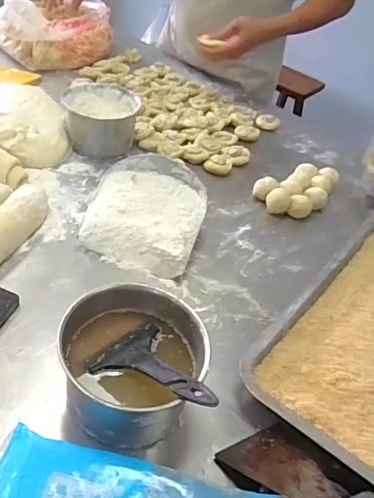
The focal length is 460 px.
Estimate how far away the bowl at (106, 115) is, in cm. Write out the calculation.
Edges: (61, 103), (142, 103)
Physical size ≈ 16.6 cm
Size in pixels = 142 − 61 = 81 px
Depth = focal length × physical size ÷ size in pixels = 460 × 16.6 ÷ 81 = 94.3 cm
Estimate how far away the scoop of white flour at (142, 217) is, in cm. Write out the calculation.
Edges: (164, 156), (124, 267)
Physical size ≈ 19.2 cm
Size in pixels = √((164 − 124)² + (267 − 156)²) = 118 px
Depth = focal length × physical size ÷ size in pixels = 460 × 19.2 ÷ 118 = 74.8 cm
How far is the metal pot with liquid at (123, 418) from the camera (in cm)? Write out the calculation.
Edges: (133, 283), (133, 449)
Physical size ≈ 18.4 cm
Size in pixels = 449 − 283 = 166 px
Depth = focal length × physical size ÷ size in pixels = 460 × 18.4 ÷ 166 = 51.0 cm
